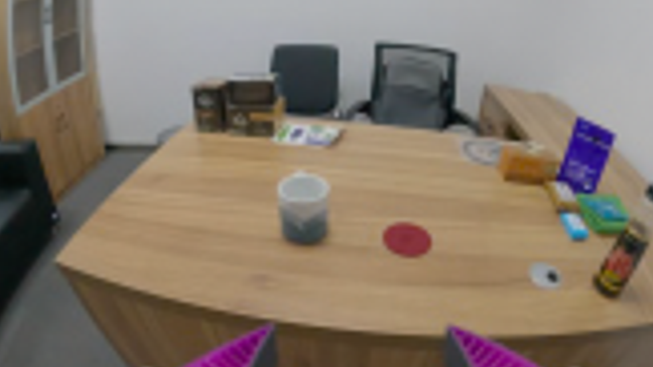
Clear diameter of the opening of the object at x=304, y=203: 8 centimeters
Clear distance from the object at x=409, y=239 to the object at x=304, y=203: 10 centimeters
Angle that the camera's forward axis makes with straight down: 58 degrees
